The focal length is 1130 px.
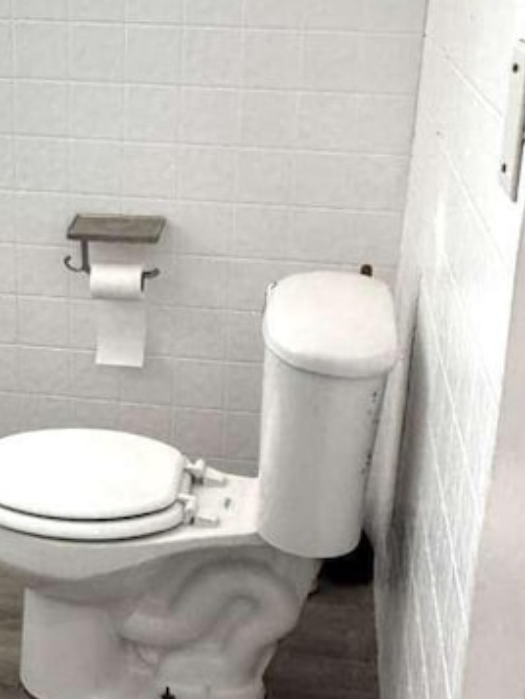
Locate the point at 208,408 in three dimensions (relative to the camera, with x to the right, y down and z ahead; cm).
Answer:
(-12, 13, 257)

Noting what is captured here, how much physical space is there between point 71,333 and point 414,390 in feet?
3.00

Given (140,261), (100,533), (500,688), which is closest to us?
(500,688)

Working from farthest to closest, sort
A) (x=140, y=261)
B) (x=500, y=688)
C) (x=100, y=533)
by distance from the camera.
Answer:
(x=140, y=261)
(x=100, y=533)
(x=500, y=688)

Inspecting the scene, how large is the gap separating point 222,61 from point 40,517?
1035 mm

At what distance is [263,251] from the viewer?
2.45m

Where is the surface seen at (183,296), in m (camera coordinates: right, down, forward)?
(-0.18, -0.12, 2.49)

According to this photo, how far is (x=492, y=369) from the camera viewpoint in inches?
46.4

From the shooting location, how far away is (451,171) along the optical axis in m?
1.67

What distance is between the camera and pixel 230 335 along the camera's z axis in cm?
251

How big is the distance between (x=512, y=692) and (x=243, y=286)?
198 cm

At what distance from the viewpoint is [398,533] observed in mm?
2068

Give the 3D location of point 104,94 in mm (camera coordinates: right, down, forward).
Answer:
(-332, -534, 2366)

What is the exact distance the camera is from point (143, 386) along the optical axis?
8.45 feet

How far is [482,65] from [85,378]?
4.57 ft

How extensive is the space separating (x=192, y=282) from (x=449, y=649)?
4.22ft

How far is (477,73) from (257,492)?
2.76 ft

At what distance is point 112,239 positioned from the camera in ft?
7.70

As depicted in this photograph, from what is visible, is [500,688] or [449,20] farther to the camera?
[449,20]

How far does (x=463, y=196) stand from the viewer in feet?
4.98

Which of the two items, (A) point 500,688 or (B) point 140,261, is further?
(B) point 140,261

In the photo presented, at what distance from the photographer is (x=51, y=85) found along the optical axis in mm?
2363
